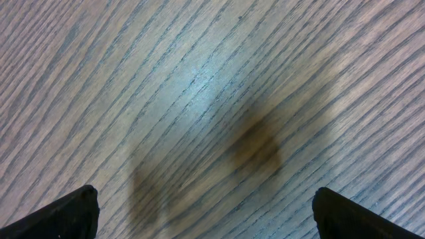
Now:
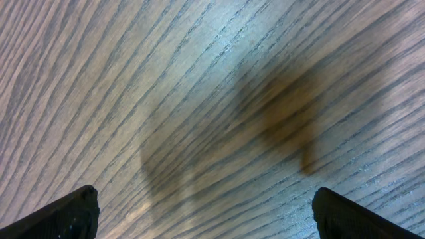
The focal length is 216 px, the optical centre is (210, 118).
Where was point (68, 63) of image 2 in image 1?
[31, 132]
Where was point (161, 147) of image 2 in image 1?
[121, 207]
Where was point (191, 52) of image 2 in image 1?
[147, 122]
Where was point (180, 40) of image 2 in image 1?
[138, 113]
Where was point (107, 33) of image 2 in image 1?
[72, 106]
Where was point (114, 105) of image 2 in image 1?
[76, 170]
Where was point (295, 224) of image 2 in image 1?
out of view
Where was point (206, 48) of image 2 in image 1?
[160, 119]
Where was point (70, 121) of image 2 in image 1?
[29, 188]
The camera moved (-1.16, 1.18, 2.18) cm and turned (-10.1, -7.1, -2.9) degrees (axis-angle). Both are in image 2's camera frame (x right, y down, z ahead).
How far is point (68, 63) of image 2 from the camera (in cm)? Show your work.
Same point in image 1: (31, 132)
Lens distortion: small
Without the rotation = (31, 132) rotated by (10.1, 7.1, 2.9) degrees = (72, 86)
Parallax in y = 86 - 63 = 23 px
Pixels from centre = 86 - 118 = -32 px
Depth = (focal length * move down - pixels from centre * move ahead) / parallax = (216 * 1.18 - (-32) * 2.18) / 23 = (254.88 - (-69.76)) / 23 = 324.64 / 23 = 14.1 cm
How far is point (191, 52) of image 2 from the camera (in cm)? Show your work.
Same point in image 1: (147, 122)
Lens distortion: small
Without the rotation = (147, 122) rotated by (10.1, 7.1, 2.9) degrees = (175, 82)
Parallax in y = 82 - 52 = 30 px
Pixels from centre = 82 - 118 = -36 px
Depth = (focal length * move down - pixels from centre * move ahead) / parallax = (216 * 1.18 - (-36) * 2.18) / 30 = (254.88 - (-78.48)) / 30 = 333.36 / 30 = 11.1 cm
